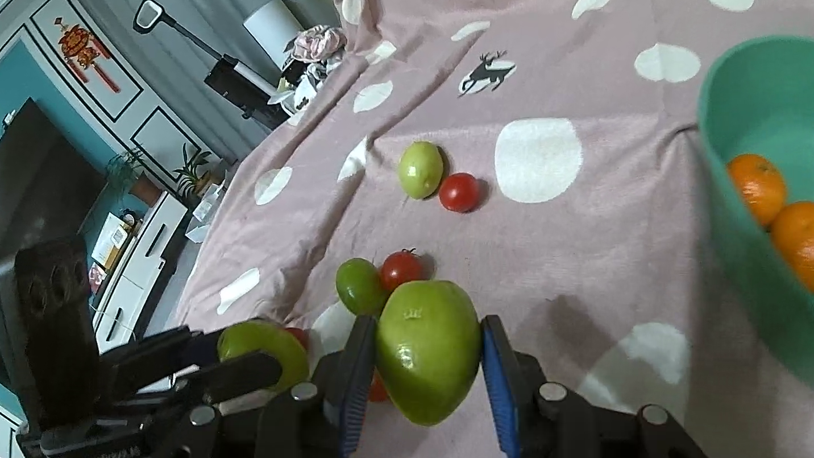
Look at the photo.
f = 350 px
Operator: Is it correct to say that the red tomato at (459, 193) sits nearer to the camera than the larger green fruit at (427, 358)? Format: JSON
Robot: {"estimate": "no"}
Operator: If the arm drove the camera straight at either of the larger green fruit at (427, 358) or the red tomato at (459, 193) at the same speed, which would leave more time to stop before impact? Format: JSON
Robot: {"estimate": "the red tomato"}
